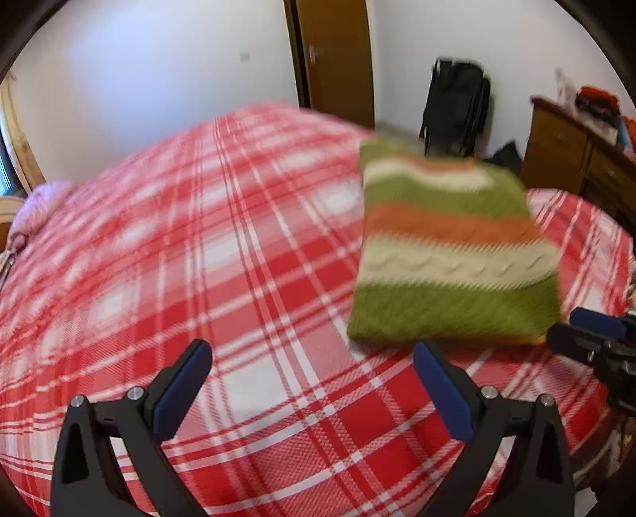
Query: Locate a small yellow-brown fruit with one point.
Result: I can't find the small yellow-brown fruit in this picture.
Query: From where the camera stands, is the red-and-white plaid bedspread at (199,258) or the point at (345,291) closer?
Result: the point at (345,291)
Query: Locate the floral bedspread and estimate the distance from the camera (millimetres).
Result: I can't tell, because I don't see any floral bedspread.
